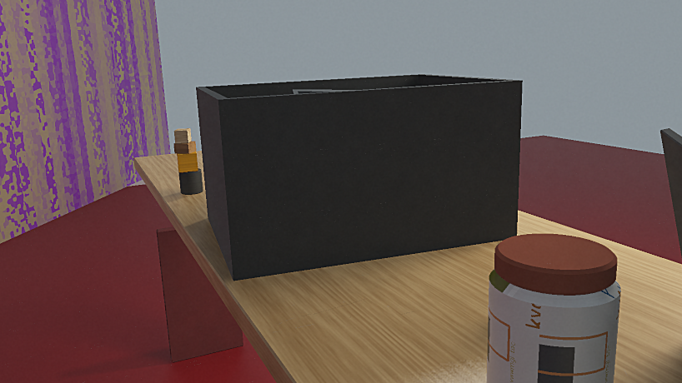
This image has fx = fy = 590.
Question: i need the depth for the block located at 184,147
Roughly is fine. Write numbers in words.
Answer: one hundred fourteen centimetres

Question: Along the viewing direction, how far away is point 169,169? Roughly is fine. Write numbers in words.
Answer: one hundred forty-two centimetres

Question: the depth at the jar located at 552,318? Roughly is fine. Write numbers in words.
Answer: thirty-three centimetres

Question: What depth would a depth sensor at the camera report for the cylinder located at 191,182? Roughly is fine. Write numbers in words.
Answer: one hundred fifteen centimetres

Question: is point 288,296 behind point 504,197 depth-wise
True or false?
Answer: false

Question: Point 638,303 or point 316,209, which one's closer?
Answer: point 638,303

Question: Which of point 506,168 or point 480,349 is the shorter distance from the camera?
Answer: point 480,349

